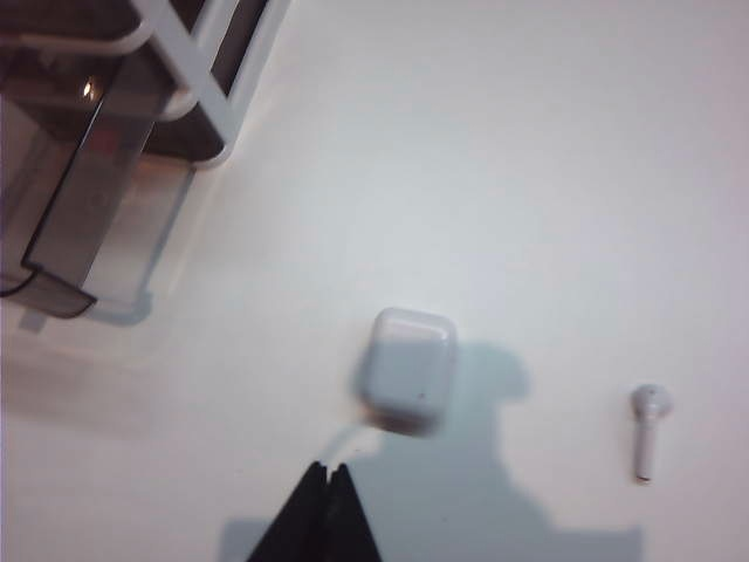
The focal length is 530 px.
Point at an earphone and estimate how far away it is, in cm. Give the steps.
Position in the image: (646, 432)
Edge pixels: (651, 384), (651, 480)
Apparent span = 480 - 384 = 96 px
Physical span ~ 4.5 cm
Depth = focal length * physical span / apparent span = 530 * 4.5 / 96 = 24.8 cm
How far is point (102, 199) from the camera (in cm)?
26.2
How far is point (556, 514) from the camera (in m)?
0.25
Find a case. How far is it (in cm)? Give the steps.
Position in the image: (407, 365)
Edge pixels: (392, 432), (419, 311)
Apparent span = sqrt((419 - 392)**2 + (432 - 311)**2) = 124 px
Physical span ~ 6.3 cm
Depth = focal length * physical span / apparent span = 530 * 6.3 / 124 = 26.9 cm
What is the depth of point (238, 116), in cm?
35.0
